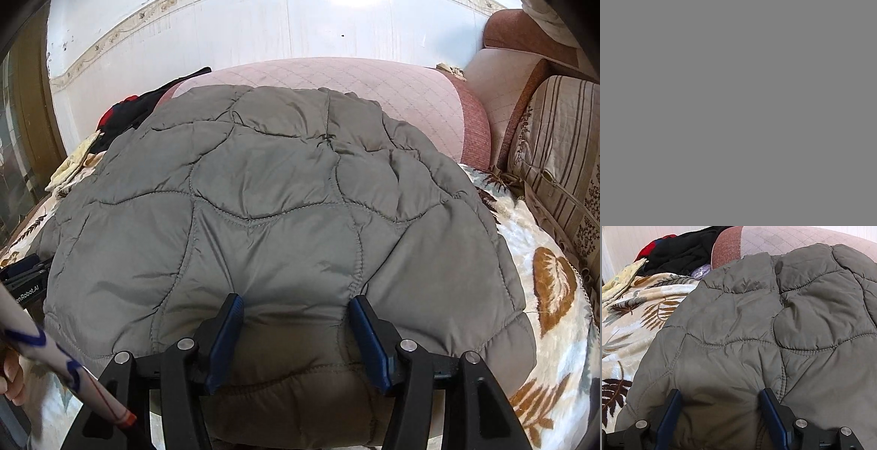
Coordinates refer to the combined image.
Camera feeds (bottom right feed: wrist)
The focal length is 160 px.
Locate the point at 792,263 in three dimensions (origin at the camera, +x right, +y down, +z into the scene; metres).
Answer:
(0.073, -0.100, 0.192)

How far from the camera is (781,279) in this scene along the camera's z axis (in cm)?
19.2

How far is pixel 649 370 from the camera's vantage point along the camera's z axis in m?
0.125

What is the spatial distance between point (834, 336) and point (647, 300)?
451 millimetres

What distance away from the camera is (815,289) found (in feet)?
0.495

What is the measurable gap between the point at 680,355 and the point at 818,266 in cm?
18.5

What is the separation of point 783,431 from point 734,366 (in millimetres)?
64

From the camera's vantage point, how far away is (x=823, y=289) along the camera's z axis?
0.143m

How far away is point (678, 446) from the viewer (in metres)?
0.090

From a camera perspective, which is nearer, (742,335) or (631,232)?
(742,335)

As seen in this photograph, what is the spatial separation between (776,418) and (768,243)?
418mm

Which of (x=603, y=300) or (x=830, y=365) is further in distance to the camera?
(x=603, y=300)

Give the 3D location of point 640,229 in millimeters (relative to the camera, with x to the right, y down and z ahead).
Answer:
(-506, -607, 597)

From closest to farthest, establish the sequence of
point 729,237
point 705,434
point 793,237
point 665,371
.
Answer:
point 705,434 → point 665,371 → point 793,237 → point 729,237

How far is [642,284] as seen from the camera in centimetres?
47.4

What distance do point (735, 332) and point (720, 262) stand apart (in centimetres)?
35.4

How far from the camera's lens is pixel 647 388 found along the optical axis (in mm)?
112

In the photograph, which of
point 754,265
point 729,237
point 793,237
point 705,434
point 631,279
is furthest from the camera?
point 631,279

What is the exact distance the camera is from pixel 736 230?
413mm

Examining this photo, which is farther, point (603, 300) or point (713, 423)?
point (603, 300)

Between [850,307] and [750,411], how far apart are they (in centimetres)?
12.0

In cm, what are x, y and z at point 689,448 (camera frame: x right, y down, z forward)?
(-3.3, 7.7, 8.9)

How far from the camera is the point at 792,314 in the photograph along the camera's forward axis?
14.2cm
